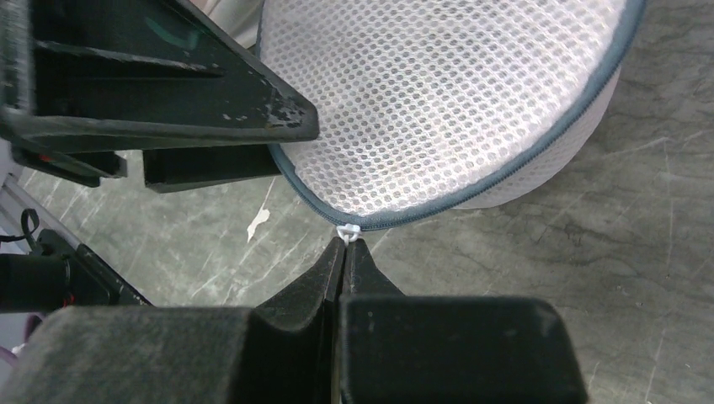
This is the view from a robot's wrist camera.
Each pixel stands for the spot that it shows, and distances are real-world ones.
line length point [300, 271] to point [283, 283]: 18 millimetres
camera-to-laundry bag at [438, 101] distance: 134 millimetres
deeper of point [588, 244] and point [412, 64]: Point [588, 244]
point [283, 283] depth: 293 millimetres
